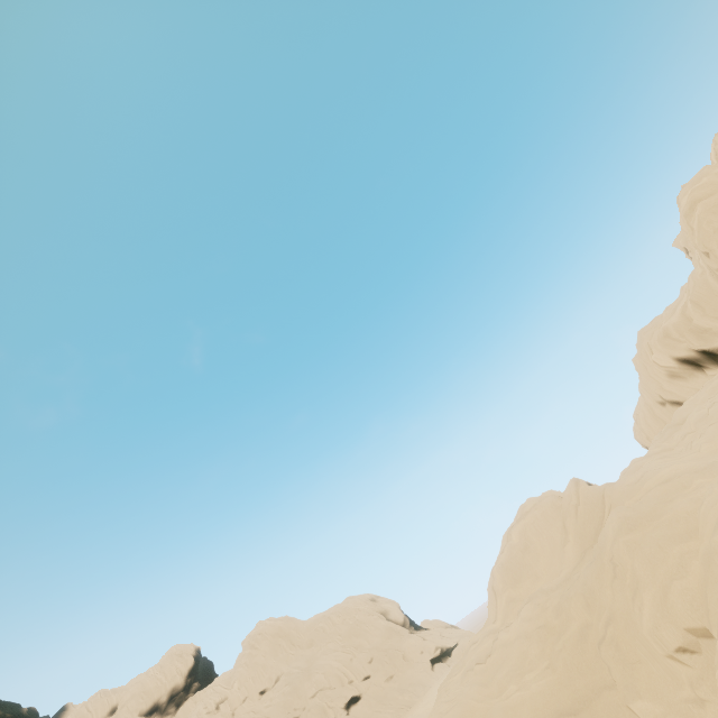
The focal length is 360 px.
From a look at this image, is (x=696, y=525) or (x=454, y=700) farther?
(x=454, y=700)

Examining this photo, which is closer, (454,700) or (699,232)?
(454,700)

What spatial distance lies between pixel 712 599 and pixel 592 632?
19.4 feet

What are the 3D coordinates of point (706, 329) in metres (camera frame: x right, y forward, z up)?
(22.97, 23.75, 1.97)

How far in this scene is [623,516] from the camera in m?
14.1

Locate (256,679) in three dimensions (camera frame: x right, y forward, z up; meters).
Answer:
(-18.96, 66.31, -59.16)

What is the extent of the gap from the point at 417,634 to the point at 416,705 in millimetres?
12217

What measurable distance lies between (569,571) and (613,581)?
14.0 ft

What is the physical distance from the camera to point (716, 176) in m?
21.7

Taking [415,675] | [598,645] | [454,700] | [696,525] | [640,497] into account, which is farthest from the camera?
[415,675]

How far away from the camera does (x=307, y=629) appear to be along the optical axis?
72375 millimetres

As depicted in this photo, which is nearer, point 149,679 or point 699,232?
point 699,232

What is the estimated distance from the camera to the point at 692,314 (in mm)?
24172

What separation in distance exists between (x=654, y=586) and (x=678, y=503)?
301 cm

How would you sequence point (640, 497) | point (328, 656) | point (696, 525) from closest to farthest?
point (696, 525)
point (640, 497)
point (328, 656)

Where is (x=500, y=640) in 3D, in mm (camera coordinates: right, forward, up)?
(7289, 18438, -14433)

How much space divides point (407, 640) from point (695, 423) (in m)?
61.2

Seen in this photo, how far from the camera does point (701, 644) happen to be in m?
11.0

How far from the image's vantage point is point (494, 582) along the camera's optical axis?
21.5m

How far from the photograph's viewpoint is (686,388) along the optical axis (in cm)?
2658

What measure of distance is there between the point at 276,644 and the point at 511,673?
7282 centimetres

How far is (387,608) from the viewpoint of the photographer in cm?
7294

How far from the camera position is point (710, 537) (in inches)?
429
